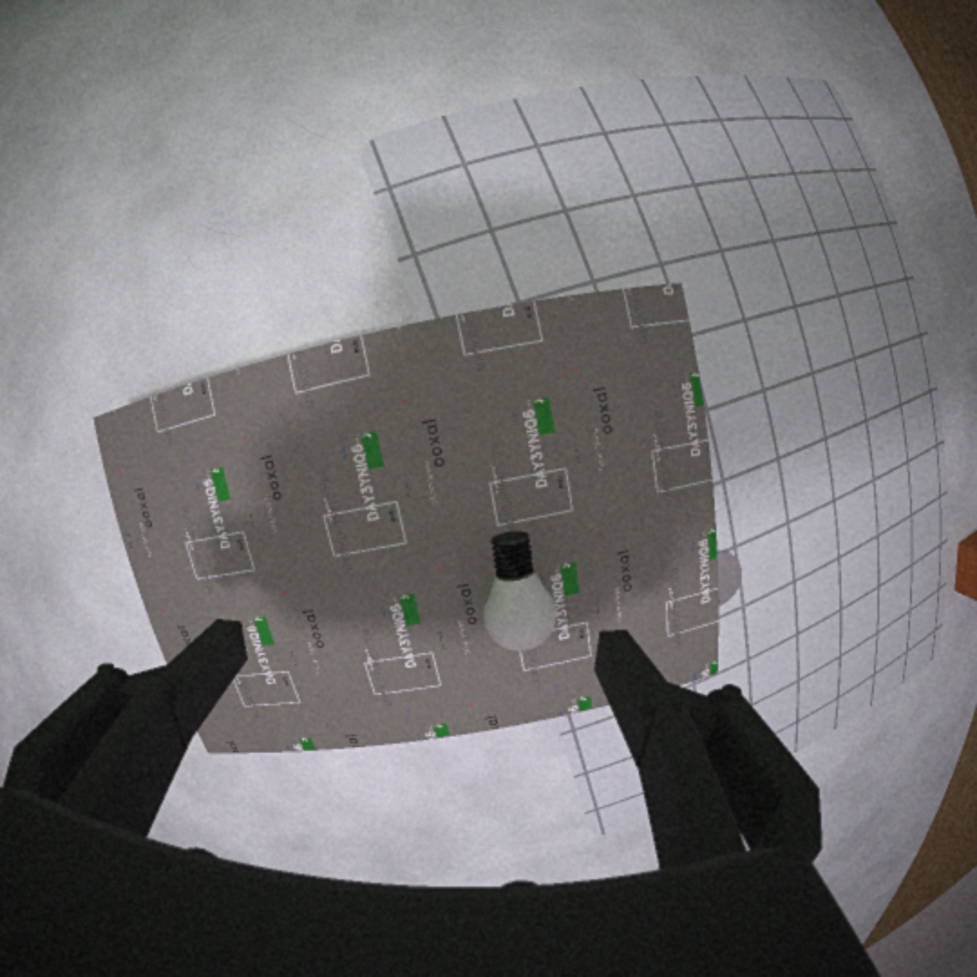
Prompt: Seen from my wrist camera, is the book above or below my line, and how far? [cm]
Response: Nudge it 2.8cm up.

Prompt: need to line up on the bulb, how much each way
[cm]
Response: Slide 2.8cm right and 0.8cm up.

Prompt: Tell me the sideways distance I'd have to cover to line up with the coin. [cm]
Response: Approximately 12.6cm right.

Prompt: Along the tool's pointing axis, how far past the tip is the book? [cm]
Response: Approx. 3.9cm.

